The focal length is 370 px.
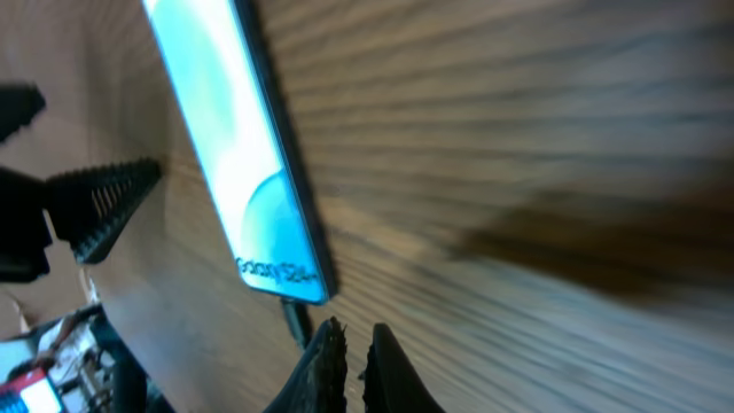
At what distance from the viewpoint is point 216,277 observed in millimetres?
248

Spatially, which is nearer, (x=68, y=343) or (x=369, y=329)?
(x=369, y=329)

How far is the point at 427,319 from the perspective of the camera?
0.126 m

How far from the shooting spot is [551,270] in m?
0.091

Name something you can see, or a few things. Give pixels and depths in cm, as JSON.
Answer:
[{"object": "phone", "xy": [235, 162], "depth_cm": 16.1}]

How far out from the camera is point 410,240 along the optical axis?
4.71 inches

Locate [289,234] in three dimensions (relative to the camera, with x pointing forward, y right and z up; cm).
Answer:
(15.0, -3.0, -1.2)

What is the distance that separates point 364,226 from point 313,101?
47 mm

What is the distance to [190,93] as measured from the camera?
167 mm

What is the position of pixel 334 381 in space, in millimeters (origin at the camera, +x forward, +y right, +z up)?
(64, -5, -30)

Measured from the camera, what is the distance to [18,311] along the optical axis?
25.46 inches

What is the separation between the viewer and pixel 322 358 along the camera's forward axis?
0.232 ft

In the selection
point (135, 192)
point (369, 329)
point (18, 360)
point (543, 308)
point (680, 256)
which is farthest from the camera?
point (18, 360)

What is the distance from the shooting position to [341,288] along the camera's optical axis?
0.153 m

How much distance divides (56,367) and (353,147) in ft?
10.112

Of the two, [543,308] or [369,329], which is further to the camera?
[369,329]

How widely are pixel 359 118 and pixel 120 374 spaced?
2181mm

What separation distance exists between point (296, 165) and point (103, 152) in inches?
11.62
